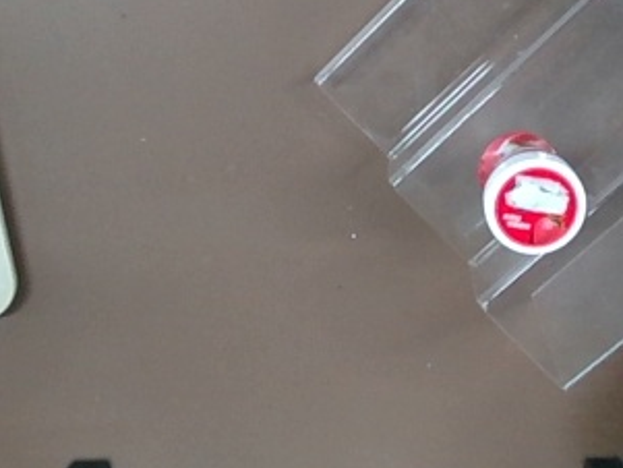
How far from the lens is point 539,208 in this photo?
1.265 ft

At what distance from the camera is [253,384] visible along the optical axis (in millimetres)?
676

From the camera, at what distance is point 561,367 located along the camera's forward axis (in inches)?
22.69

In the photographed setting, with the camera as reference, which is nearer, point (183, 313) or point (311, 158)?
point (311, 158)

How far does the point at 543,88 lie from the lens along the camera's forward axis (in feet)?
1.868

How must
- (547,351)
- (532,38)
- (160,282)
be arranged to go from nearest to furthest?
(532,38), (547,351), (160,282)

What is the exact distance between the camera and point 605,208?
583 mm

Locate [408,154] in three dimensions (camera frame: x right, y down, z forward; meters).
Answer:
(0.069, -0.057, 0.578)

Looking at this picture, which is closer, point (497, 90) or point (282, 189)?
point (497, 90)

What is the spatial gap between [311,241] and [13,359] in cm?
26.2

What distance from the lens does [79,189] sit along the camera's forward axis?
0.642 metres

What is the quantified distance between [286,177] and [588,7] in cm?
24.9

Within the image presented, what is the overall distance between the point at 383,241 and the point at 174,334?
18.4 centimetres

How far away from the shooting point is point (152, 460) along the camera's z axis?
2.335 feet

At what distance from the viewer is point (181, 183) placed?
2.061ft

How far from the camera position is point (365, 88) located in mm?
585

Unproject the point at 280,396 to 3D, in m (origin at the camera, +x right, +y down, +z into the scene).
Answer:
(-0.024, 0.130, 0.677)

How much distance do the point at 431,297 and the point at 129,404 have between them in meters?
0.262

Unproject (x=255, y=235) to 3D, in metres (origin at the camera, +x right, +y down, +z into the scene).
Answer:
(-0.042, 0.000, 0.634)

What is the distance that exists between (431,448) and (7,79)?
43.1 cm

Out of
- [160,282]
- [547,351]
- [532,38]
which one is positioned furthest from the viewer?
[160,282]

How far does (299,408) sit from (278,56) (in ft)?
0.929

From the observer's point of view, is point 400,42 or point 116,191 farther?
point 116,191
